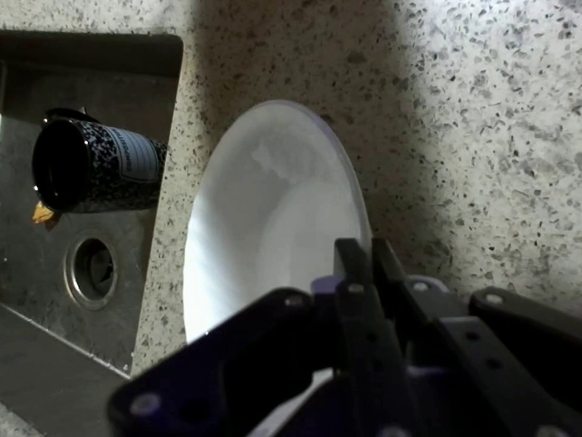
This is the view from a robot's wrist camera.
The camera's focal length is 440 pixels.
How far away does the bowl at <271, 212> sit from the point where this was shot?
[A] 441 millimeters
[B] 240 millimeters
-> [B]
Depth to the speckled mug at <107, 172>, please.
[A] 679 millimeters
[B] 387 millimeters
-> [B]
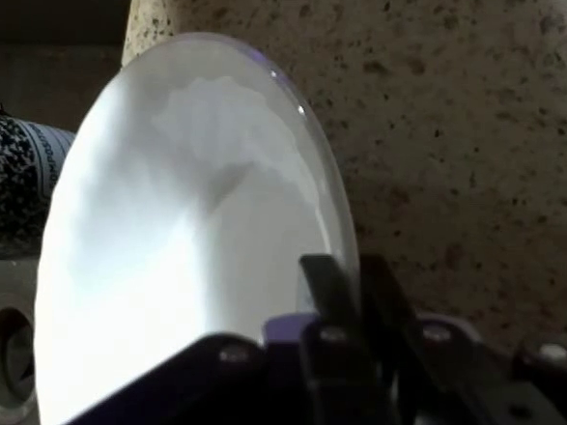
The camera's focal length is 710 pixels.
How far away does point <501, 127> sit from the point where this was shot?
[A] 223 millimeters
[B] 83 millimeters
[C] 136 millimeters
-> [A]
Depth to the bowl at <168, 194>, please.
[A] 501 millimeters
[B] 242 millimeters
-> [B]
